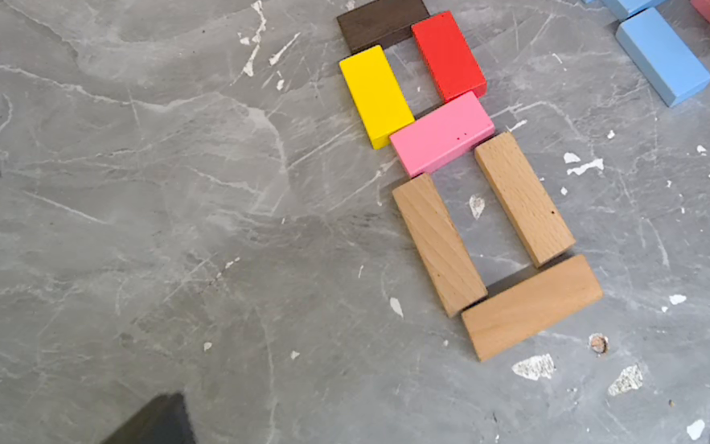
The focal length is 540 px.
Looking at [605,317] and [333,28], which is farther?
[333,28]

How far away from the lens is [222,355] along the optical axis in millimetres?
330

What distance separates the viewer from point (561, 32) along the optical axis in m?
0.34

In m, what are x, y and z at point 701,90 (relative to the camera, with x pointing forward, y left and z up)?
(0.309, -0.222, 0.077)

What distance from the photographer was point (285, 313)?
329mm

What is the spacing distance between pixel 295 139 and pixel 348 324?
11.5cm

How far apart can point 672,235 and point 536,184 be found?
83mm

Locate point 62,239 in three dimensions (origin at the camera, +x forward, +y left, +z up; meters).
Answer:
(0.370, 0.175, -0.005)

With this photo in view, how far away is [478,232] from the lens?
1.043 ft

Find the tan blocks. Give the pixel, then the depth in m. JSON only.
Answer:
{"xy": [525, 210], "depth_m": 0.301}

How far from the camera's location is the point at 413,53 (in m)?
0.36

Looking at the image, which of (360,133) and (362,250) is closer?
(362,250)

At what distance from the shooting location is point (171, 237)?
1.167ft

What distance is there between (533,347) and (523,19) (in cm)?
20.3

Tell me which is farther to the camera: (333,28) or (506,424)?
(333,28)

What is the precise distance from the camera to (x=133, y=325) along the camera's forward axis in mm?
346

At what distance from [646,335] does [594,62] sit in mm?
164

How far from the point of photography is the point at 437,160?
1.053 feet
